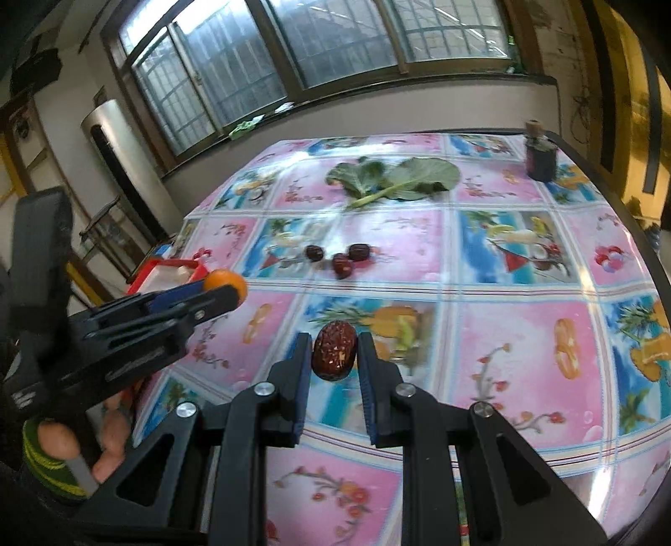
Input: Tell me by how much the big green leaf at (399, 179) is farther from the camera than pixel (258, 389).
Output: The big green leaf at (399, 179) is farther by 295 mm.
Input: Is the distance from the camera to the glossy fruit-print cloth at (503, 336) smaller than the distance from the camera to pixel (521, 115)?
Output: Yes
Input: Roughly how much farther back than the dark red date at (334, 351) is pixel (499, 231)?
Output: Around 131 mm deeper.
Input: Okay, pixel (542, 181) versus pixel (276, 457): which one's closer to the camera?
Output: It's pixel (276, 457).
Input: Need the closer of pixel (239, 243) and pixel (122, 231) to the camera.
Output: Should be pixel (239, 243).
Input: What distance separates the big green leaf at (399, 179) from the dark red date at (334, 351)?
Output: Approximately 335 mm.
